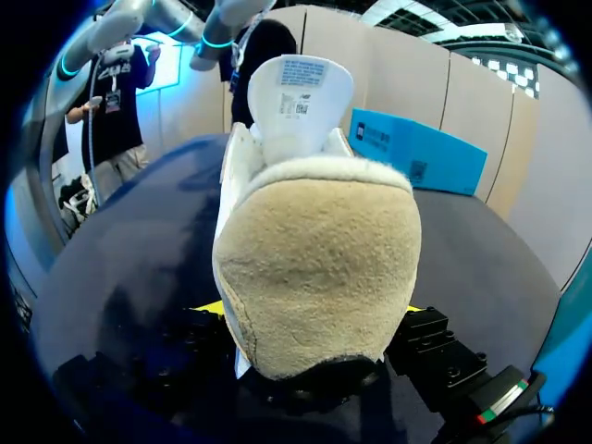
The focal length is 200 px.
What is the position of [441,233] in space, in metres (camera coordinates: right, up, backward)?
(0.198, -0.009, -0.242)

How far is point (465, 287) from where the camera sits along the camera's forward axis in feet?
0.52

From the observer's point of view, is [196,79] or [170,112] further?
[170,112]

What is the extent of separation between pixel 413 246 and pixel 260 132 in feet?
0.45

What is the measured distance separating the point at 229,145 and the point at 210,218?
14.6 centimetres

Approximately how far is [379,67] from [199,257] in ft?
6.55

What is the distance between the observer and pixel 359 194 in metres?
0.05

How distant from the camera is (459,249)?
0.707ft

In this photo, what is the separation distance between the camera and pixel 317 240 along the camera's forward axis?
48 millimetres

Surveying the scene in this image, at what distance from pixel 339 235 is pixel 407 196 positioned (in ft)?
0.08

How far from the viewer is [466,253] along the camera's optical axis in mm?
208

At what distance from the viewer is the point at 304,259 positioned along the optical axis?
0.162 feet

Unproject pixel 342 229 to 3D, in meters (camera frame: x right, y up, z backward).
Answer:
(0.008, -0.001, -0.047)

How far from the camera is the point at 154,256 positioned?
0.522 ft

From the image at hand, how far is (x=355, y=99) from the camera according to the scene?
1.44m

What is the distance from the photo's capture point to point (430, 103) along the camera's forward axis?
1.31 metres

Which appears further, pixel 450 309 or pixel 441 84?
pixel 441 84

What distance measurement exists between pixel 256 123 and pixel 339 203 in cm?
12.5

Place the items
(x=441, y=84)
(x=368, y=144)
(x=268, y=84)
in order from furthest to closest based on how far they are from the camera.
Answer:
(x=441, y=84) > (x=368, y=144) > (x=268, y=84)

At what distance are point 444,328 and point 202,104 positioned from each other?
215.7cm

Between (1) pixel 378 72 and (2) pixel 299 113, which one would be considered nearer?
(2) pixel 299 113

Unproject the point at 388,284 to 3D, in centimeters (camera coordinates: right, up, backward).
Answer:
(2.4, -1.7, -5.5)

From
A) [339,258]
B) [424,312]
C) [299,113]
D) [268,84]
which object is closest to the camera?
[339,258]
